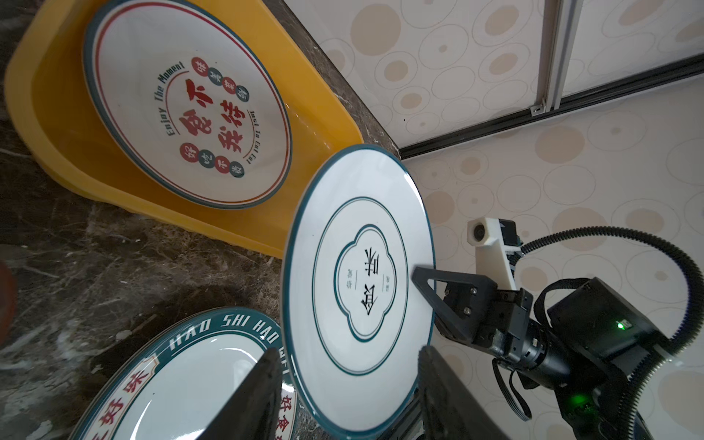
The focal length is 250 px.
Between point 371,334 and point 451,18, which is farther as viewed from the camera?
point 451,18

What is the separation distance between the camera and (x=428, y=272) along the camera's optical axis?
10.05 inches

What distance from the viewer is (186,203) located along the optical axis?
0.784ft

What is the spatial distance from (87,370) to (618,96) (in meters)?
1.04

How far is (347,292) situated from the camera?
0.18 m

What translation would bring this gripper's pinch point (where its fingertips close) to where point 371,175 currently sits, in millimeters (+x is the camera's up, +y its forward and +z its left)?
(84, 102, -19)

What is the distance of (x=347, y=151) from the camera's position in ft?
0.55

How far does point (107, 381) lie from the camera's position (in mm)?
169

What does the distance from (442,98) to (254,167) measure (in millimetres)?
596

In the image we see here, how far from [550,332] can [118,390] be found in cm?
39.5

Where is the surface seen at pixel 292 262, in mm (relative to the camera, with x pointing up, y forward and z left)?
(-20, 127, 29)

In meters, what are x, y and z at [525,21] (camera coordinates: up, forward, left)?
(0.373, 0.492, -0.355)

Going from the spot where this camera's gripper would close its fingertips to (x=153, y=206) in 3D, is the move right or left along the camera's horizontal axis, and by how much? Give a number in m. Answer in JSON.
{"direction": "left", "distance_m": 0.127}

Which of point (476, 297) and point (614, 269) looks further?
point (614, 269)

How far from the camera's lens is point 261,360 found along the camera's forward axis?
83 mm

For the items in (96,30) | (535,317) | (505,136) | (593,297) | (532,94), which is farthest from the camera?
(505,136)

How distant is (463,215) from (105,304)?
80.8 centimetres

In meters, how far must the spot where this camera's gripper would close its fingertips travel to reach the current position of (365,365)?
0.11

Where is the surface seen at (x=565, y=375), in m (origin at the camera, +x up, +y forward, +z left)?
(-0.155, 0.265, -0.234)

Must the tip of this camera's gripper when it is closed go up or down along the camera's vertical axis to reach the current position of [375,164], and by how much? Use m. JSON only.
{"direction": "up", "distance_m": 0.092}

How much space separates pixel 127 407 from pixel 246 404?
19.3cm

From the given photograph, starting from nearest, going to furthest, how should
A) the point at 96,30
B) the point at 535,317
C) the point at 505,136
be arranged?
the point at 96,30 < the point at 535,317 < the point at 505,136

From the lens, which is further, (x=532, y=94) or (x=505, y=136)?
(x=505, y=136)

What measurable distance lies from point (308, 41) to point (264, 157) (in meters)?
0.29

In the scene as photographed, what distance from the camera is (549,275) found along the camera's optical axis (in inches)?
24.79

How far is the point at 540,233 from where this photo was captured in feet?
2.17

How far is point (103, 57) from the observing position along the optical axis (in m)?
0.18
